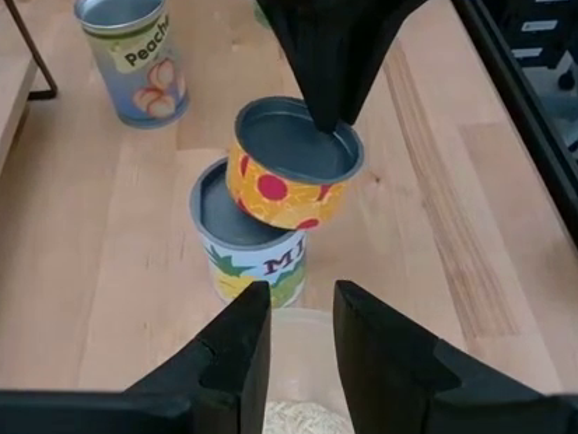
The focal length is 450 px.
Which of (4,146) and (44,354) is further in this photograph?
(4,146)

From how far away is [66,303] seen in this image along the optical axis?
0.956 ft

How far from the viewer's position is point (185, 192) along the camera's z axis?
0.345 meters

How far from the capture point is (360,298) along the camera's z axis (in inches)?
3.72

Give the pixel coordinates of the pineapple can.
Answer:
(289, 172)

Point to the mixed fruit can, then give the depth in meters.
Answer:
(241,249), 0.222 meters

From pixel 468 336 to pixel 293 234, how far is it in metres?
0.137

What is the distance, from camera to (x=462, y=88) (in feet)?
1.357

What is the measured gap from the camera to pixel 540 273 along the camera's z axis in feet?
1.016

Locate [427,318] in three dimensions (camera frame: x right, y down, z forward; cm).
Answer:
(8.6, 6.4, 29.0)

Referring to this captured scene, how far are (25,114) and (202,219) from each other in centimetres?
27.3

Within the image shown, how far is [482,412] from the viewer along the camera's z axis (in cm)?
4.8

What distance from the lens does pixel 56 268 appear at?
0.306 metres

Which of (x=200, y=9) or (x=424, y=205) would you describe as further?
(x=200, y=9)

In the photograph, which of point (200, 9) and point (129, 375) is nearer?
point (129, 375)

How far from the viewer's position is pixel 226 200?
0.240m

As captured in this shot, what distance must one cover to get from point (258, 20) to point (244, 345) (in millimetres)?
460

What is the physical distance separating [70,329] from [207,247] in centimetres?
12.2

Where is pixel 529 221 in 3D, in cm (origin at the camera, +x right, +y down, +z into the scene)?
(17.1, 0.4, 33.3)
